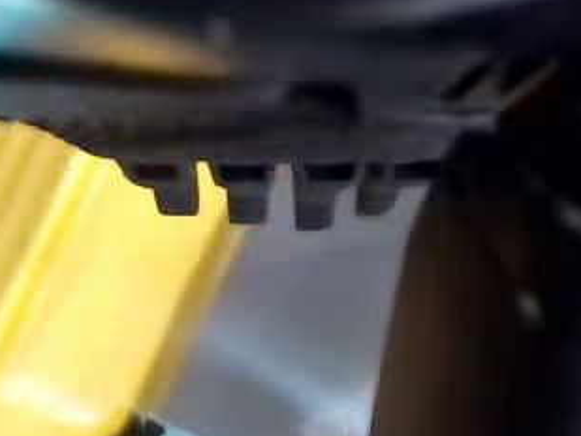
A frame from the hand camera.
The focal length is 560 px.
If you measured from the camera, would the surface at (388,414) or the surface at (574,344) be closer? The surface at (574,344)
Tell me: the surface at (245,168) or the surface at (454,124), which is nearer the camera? The surface at (454,124)
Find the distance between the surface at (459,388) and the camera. 2.1 inches
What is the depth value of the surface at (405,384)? 2.4 inches
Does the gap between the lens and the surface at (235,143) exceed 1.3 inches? Yes
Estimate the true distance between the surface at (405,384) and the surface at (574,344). 0.9 inches
